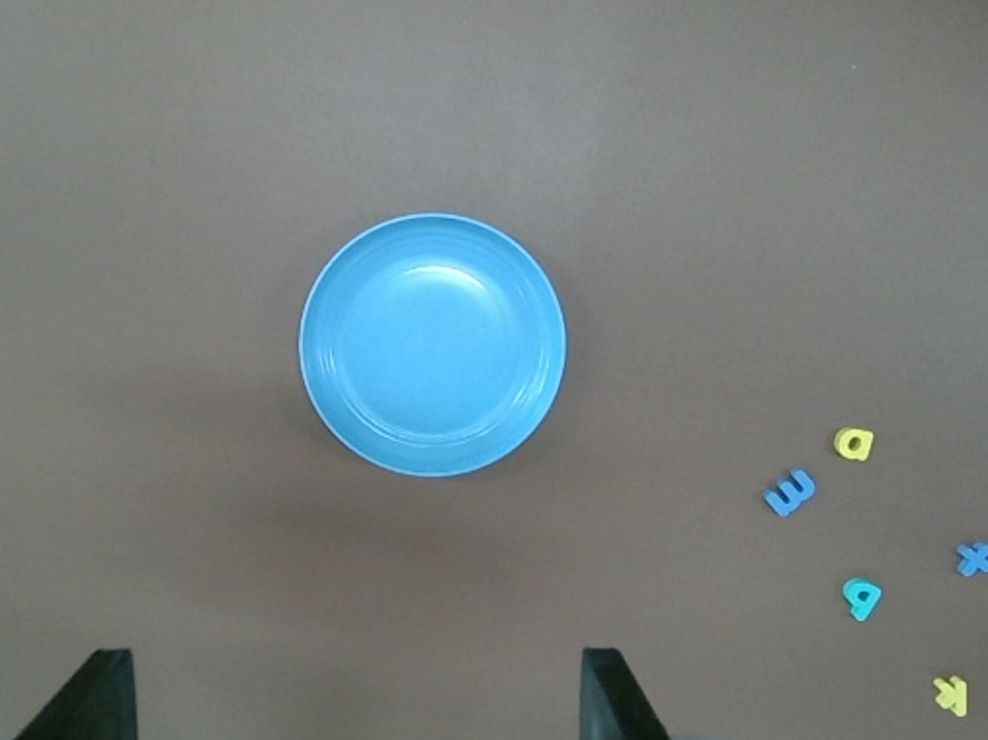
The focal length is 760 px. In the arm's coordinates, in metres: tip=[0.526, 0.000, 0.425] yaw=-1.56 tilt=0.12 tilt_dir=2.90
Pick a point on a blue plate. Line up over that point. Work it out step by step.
Blue plate: pixel (434, 342)
Going straight down, the gripper lands at: (411, 347)
Offset right in the picture: about 0.017 m
Offset up in the picture: about 0.004 m
Picture right, in the arm's axes = (cos(yaw), sin(yaw)) = (cos(-1.56), sin(-1.56)) = (0.011, -1.000)
Picture up, in the arm's axes = (-sin(yaw), cos(yaw)) = (1.000, 0.011)
Move = offset right * picture right + offset up * picture up = 0.017 * (0.011, -1.000) + 0.004 * (1.000, 0.011) = (0.004, -0.017) m
New position = tip + move = (0.526, 0.000) + (0.004, -0.017) = (0.530, -0.017) m
Length of the move = sqrt(0.004^2 + (-0.017)^2) = 0.017 m
Lined up before the move (within 0.02 m)? 0.017 < 0.02, so yes
